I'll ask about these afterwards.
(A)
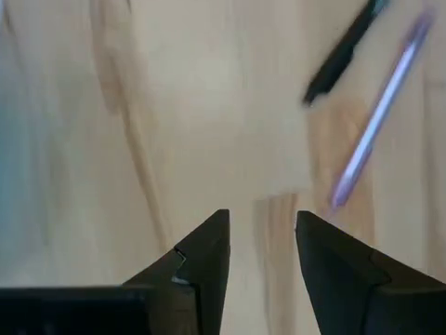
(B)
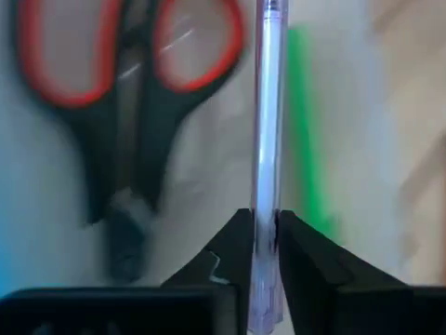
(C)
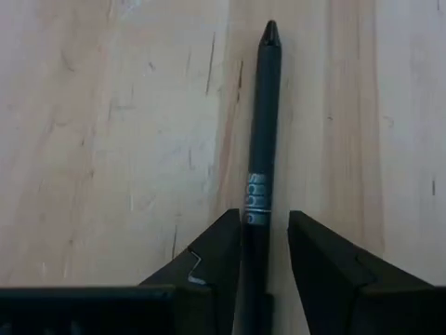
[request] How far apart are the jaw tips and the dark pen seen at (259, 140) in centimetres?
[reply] 3.0
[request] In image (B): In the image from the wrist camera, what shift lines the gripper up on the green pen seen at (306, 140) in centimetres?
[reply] 2.3 to the right, 1.9 up
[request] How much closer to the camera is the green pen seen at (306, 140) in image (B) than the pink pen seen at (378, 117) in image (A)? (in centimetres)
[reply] 5.3
